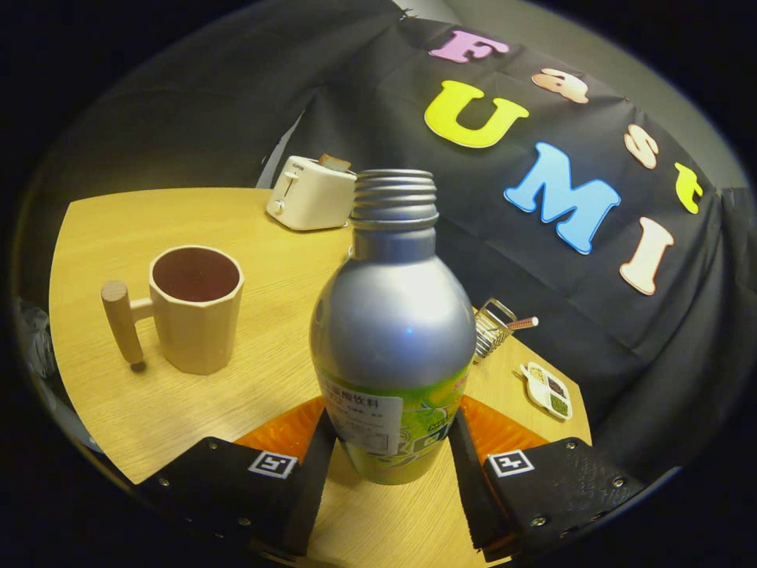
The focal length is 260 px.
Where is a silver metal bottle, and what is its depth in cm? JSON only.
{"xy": [393, 315], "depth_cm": 7.5}
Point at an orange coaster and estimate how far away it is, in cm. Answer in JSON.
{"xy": [278, 431], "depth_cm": 9.3}
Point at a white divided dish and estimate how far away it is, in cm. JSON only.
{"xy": [548, 390], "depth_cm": 41.3}
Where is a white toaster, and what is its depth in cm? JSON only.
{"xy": [309, 192], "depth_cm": 47.4}
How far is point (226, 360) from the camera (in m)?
0.216
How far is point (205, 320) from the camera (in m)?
0.156
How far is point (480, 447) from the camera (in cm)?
8.4
